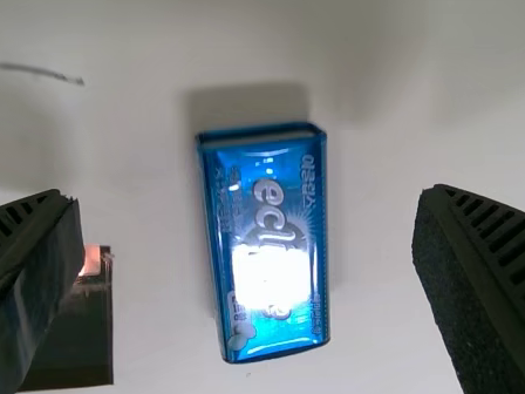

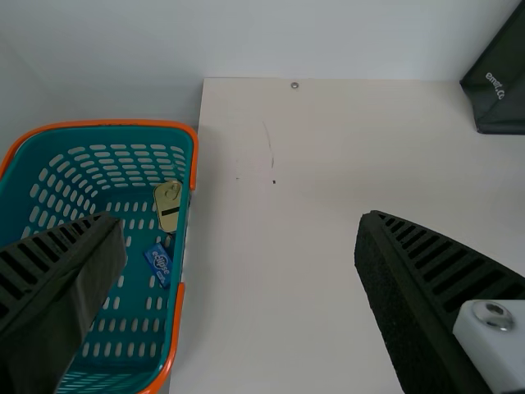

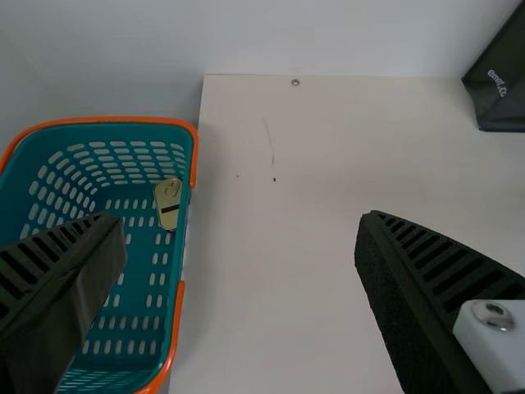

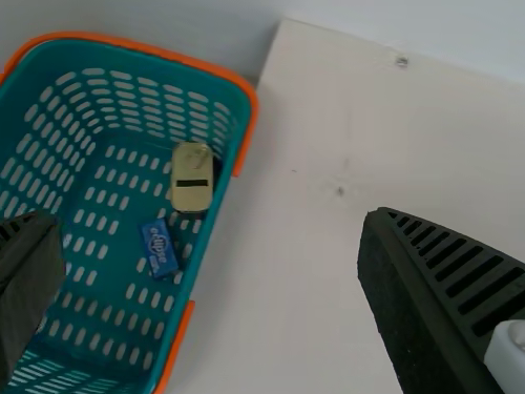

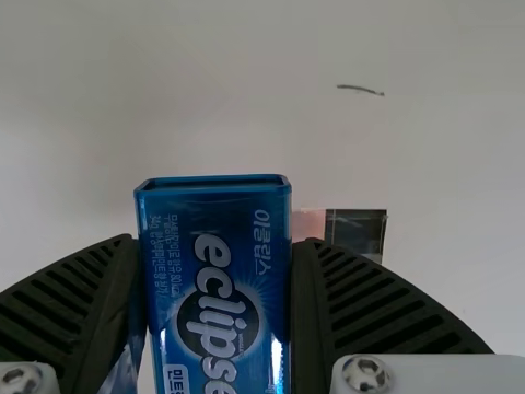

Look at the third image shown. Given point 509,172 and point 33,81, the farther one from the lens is point 33,81.
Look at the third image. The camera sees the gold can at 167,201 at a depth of 586 mm.
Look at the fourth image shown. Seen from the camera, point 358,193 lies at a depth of 471 mm.
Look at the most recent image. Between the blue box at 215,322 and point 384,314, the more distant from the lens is the blue box at 215,322.
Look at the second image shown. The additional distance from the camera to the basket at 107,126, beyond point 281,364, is 116 mm.
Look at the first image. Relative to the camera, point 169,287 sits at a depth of 164 mm.
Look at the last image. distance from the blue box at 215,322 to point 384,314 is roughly 46 mm
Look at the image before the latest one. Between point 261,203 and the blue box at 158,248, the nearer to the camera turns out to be point 261,203.
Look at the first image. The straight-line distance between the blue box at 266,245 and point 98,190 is 56 mm.
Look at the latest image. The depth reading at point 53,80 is 169 mm.
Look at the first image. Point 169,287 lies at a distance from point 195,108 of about 64 mm.
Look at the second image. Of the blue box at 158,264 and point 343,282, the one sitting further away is the blue box at 158,264.
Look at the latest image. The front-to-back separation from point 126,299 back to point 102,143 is 84 mm.
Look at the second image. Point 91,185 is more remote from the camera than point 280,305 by 181 mm.
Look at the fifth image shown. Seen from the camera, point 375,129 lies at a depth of 200 mm.
